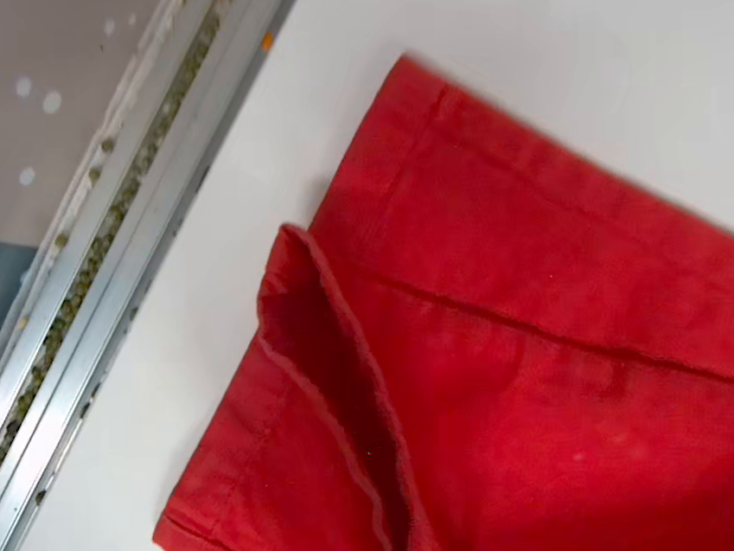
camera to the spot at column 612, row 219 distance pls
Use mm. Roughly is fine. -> 189 millimetres
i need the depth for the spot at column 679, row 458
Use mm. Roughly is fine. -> 185 millimetres
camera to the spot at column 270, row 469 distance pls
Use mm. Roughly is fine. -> 196 millimetres
